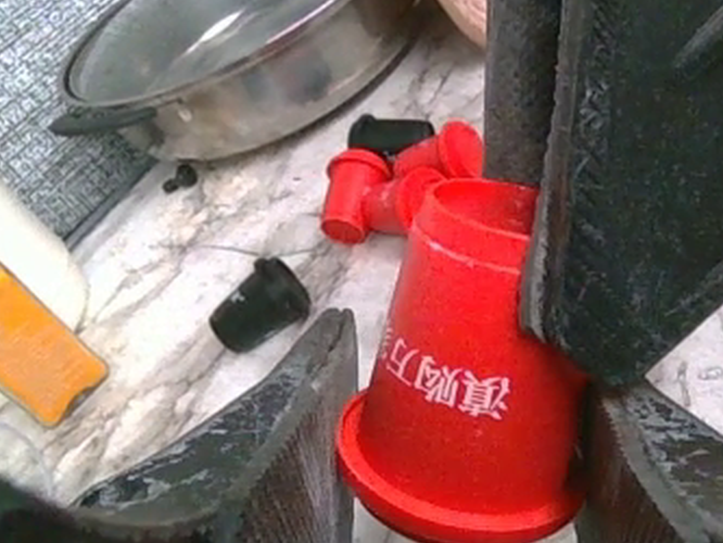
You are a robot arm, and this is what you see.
(1) Between the spot at pixel (339, 9) and the spot at pixel (118, 148), what's the distance, in m? Format: JSON
Solution: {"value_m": 0.254}
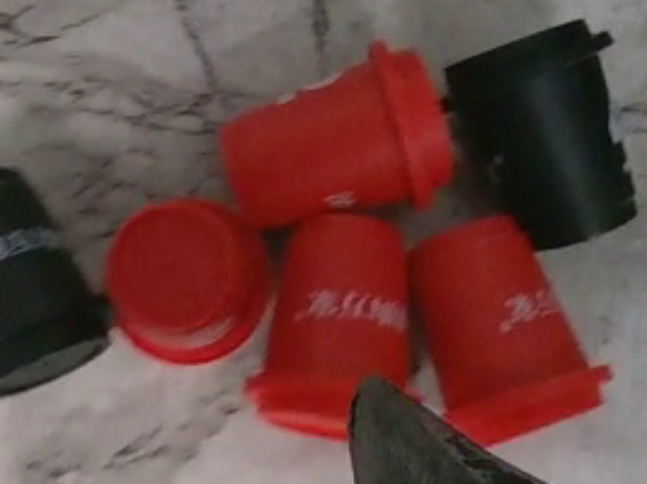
(2) Between the spot at pixel (325, 173) and the spot at pixel (13, 173), what's the distance, in m? Format: JSON
Solution: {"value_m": 0.066}
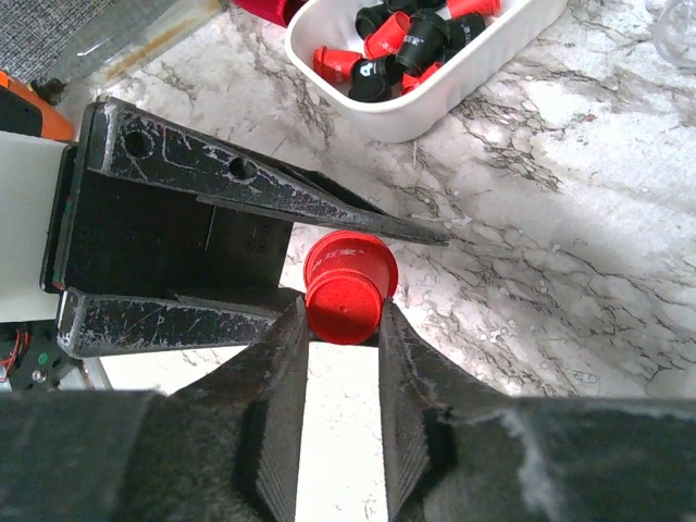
(3) Between the spot at pixel (434, 184) and the spot at pixel (394, 268), what's the distance, in m? Format: JSON
Solution: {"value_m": 0.206}
